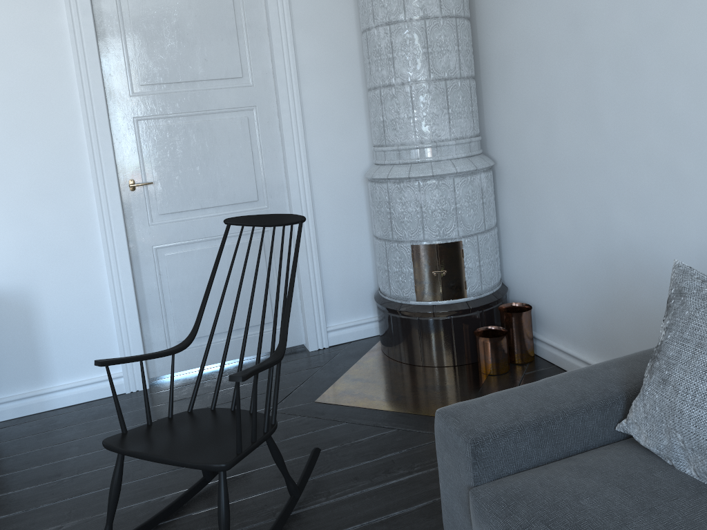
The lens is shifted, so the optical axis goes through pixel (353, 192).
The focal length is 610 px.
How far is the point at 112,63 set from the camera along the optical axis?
326cm

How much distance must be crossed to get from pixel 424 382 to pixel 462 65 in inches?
64.7

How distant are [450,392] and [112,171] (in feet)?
6.78

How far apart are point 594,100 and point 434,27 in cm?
91

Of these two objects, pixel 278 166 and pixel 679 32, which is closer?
pixel 679 32

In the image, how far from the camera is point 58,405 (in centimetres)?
322

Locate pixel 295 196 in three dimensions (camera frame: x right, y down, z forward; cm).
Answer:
(-34, 2, 356)

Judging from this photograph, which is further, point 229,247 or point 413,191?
point 229,247

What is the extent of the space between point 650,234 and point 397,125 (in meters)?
1.34

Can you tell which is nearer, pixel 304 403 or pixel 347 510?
pixel 347 510

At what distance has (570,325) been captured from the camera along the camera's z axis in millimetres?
2979

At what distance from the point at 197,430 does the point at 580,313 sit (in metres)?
1.83

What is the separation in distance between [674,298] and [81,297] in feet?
9.28

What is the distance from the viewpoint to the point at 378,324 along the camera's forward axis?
11.7ft

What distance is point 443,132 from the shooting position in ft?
10.4

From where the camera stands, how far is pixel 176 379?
136 inches

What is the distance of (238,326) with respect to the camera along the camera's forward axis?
141 inches

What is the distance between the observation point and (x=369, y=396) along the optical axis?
2.98 meters

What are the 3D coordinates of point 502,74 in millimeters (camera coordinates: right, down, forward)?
(791, -626, 3233)

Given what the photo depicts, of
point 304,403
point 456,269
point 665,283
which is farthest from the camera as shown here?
point 456,269

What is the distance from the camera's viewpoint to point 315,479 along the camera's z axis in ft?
7.64

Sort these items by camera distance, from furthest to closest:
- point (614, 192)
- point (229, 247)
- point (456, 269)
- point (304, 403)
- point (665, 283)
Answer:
point (229, 247) → point (456, 269) → point (304, 403) → point (614, 192) → point (665, 283)

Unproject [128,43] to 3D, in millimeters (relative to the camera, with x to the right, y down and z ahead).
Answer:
(-1218, -807, 3284)
